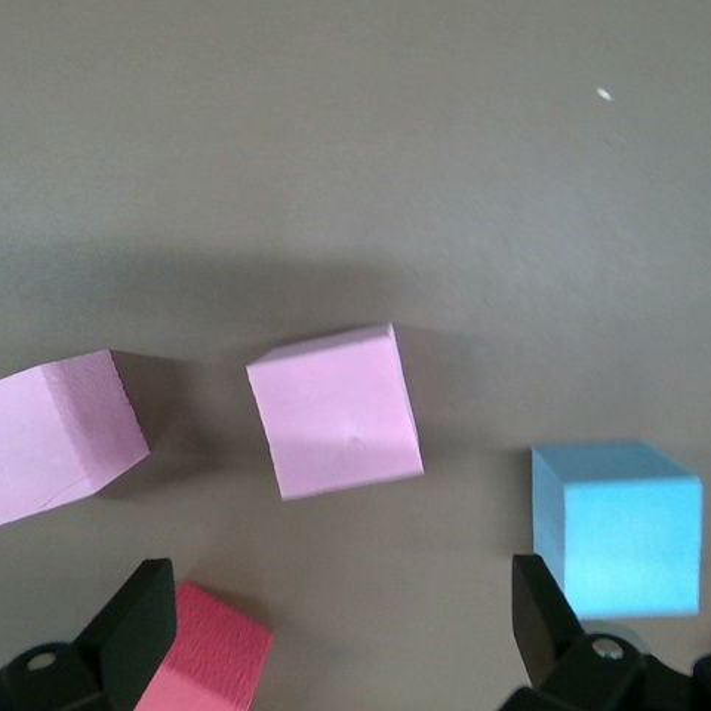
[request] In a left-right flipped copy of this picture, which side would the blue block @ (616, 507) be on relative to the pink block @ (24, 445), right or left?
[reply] left
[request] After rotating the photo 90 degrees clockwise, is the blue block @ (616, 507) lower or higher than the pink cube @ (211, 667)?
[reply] lower
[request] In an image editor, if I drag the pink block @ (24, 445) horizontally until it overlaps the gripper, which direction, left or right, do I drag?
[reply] right
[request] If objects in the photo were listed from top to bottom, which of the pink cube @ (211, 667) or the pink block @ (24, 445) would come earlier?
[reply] the pink block
